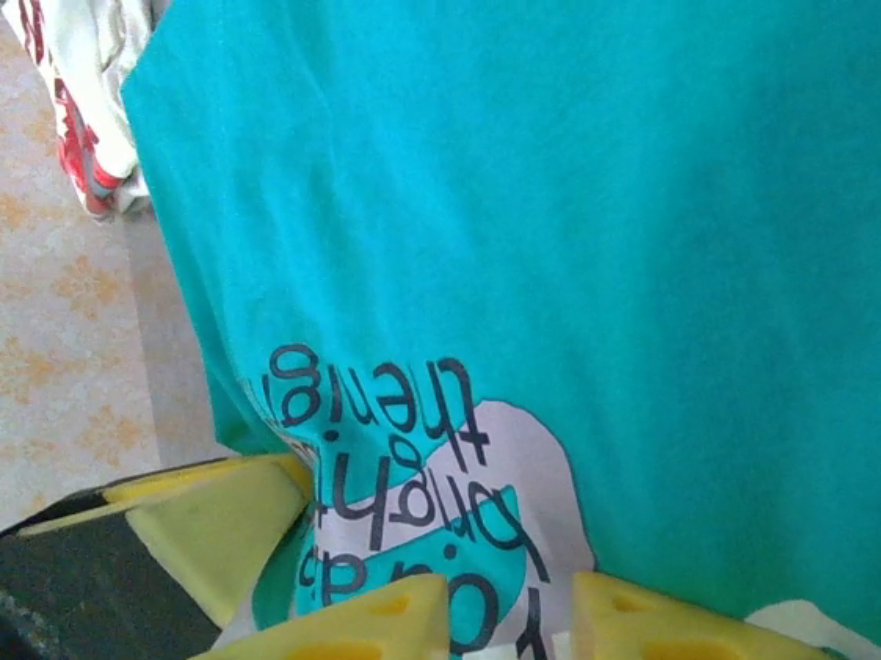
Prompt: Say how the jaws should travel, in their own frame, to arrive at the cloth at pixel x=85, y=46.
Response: 0.235 meters left, 0.087 meters up and 0.314 meters forward

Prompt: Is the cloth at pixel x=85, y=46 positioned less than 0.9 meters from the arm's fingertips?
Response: yes

